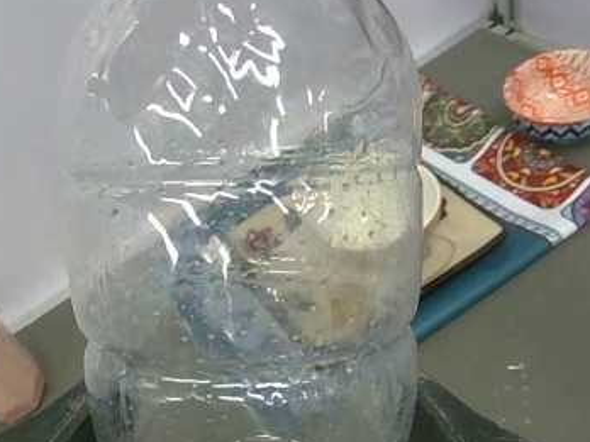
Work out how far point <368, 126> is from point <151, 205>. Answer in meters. Roughly 0.035 m.
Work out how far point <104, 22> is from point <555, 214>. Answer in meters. Roughly 0.600 m.
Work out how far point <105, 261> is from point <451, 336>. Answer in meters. Roughly 0.520 m.
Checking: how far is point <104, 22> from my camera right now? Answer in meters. Roughly 0.104 m.
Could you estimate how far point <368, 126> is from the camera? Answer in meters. Roughly 0.103 m.
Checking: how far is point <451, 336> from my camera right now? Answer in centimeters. Roughly 58.3 cm.
